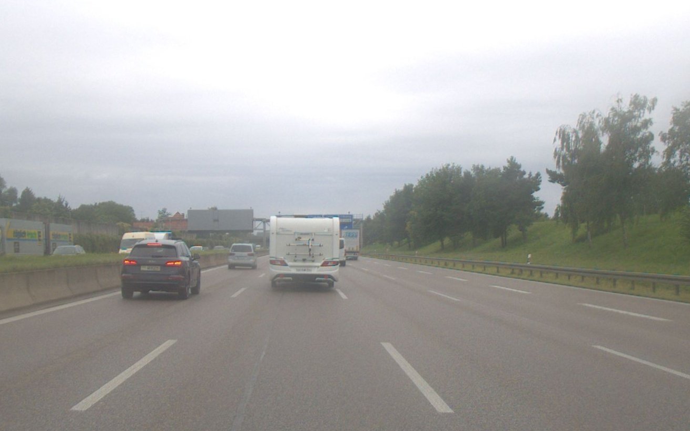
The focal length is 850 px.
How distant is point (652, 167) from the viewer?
6641 centimetres

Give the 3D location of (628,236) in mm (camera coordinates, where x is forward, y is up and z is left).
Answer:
(66636, -1546, -21930)

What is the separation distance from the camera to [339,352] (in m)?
12.6

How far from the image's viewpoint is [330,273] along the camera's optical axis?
2841 cm

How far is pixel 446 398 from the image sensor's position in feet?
29.1

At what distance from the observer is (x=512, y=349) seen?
13.5m

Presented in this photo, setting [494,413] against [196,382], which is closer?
[494,413]

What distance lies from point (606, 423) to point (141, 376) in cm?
530

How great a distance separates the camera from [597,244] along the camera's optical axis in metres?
74.8

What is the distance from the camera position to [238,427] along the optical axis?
727cm

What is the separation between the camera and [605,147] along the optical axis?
2651 inches

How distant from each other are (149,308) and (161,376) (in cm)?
1091

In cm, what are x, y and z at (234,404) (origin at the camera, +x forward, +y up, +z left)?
(827, -177, 108)

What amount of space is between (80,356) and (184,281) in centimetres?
1140

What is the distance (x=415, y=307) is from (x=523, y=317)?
3.75 metres

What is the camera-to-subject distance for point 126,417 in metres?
7.60

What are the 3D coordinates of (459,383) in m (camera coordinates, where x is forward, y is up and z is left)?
(9.78, -1.84, -1.31)

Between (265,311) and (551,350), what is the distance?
8.76 meters

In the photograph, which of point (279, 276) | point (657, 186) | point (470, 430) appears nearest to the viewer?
point (470, 430)

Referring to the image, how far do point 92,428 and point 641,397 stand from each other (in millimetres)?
5646

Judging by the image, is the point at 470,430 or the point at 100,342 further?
the point at 100,342

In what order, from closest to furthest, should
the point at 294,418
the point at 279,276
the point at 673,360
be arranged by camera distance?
the point at 294,418
the point at 673,360
the point at 279,276

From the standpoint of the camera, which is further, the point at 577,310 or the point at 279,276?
the point at 279,276
